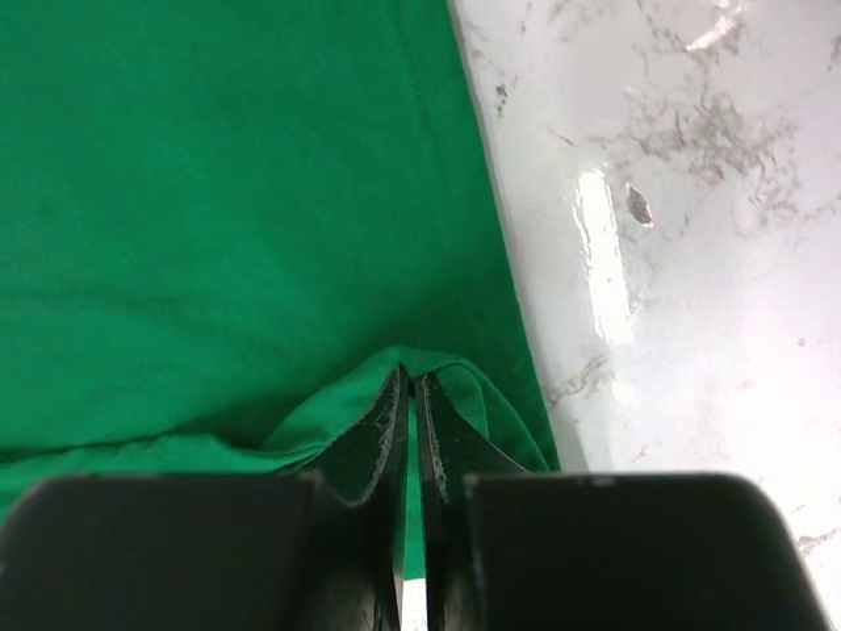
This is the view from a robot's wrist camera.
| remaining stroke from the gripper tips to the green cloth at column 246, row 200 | 6.8 cm |
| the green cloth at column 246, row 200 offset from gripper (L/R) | 5.8 cm left |
